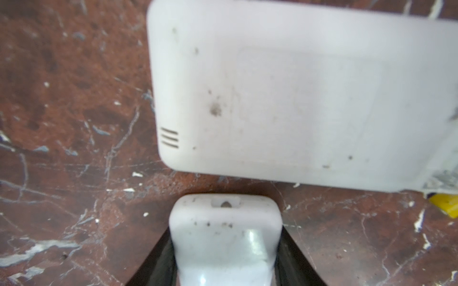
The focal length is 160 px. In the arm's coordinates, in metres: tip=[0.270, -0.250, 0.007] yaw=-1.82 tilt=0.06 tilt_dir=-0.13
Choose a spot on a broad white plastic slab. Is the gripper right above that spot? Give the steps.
Broad white plastic slab: pixel (225, 240)
Going straight down, the gripper lands at: (227, 235)
Offset right in the picture ≈ -0.001 m
Offset up in the picture ≈ 0.014 m (measured in the arm's xy plane; from this camera angle, the point appears below the landing spot)
Picture right, in the arm's axes = (cos(yaw), sin(yaw)) = (cos(-1.82), sin(-1.82)) = (-0.247, -0.969)
Picture up, in the arm's axes = (-sin(yaw), cos(yaw)) = (0.969, -0.247)
Move = offset right × picture right + offset up × picture up = -0.001 × (-0.247, -0.969) + 0.014 × (0.969, -0.247) = (0.014, -0.002) m
New position = tip + move = (0.270, -0.250) + (0.014, -0.002) = (0.284, -0.252) m
Distance to move = √(0.014² + (-0.002)²) = 0.014 m
Lined up (within 0.02 m)? 0.014 < 0.02, so yes
